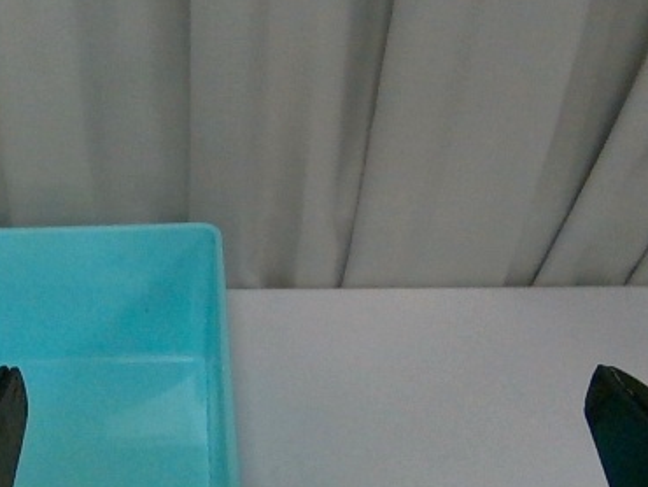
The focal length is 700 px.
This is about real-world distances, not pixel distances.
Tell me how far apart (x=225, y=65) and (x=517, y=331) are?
288mm

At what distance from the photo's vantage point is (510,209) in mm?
519

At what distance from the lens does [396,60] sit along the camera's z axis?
433mm

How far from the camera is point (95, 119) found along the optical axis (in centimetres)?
43.3

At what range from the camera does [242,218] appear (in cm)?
49.2

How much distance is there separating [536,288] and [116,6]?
38.5 centimetres

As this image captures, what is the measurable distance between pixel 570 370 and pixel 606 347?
44 millimetres

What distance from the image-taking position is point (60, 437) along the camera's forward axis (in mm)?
401

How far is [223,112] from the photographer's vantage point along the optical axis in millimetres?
436

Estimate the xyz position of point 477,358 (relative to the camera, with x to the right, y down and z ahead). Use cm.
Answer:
(10.5, 7.9, 50.6)

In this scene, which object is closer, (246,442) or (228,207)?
(246,442)

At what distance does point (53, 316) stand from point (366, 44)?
0.861ft

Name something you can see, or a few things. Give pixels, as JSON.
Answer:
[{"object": "teal box", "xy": [32, 374]}]

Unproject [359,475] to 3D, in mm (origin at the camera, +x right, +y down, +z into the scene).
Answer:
(19, 133, 411)

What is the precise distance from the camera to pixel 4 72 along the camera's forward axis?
0.403 m

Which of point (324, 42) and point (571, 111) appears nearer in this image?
point (324, 42)

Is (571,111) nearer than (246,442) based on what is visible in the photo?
No

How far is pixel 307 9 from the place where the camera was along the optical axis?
1.342 ft
